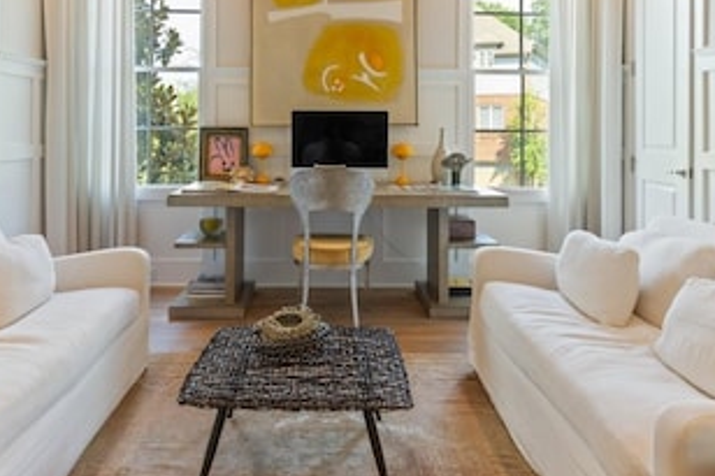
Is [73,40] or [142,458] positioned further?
[73,40]

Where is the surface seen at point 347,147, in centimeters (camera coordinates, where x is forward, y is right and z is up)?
(454, -7, 64)

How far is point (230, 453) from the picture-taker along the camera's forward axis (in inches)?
97.3

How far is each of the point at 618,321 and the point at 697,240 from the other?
0.50m

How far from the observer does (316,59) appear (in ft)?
14.8

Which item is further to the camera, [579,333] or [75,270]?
[75,270]

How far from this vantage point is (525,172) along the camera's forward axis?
4.86 meters

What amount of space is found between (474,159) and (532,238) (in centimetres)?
69

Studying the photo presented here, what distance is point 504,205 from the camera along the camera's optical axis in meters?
4.08

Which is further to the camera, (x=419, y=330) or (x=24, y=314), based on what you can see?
(x=419, y=330)

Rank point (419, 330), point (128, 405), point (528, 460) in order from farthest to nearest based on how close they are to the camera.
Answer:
1. point (419, 330)
2. point (128, 405)
3. point (528, 460)

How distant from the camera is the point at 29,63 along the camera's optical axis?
408cm

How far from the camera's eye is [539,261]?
312 centimetres

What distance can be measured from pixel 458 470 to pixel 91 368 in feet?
4.38

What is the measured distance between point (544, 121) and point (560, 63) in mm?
462

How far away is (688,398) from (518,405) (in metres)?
0.73

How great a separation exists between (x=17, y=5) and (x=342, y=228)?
2.51 metres

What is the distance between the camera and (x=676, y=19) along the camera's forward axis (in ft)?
12.1

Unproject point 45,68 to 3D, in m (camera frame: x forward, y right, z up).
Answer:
(4.29, -2.07, 1.13)

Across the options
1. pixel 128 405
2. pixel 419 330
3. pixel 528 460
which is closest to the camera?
pixel 528 460

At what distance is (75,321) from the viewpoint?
2.52m

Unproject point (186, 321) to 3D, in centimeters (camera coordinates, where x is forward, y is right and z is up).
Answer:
(412, -102, -47)

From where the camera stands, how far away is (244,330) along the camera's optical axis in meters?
2.62
